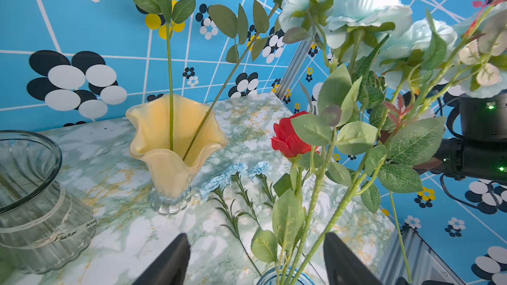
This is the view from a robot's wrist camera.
Would a 10 cm advance along the gripper axis move the fingertips beyond the level of the yellow vase?
(A) No (B) Yes
Answer: (A) No
Is the red bloom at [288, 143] over to the right of my hand?
(A) Yes (B) No
Answer: (A) Yes
do the fingertips undershoot the red bloom when the gripper goes 30 cm forward?
(A) No (B) Yes
Answer: (A) No
Toward which side of the image, left or right, must the yellow vase move to be horizontally centred?
(A) right (B) left
Answer: (A) right
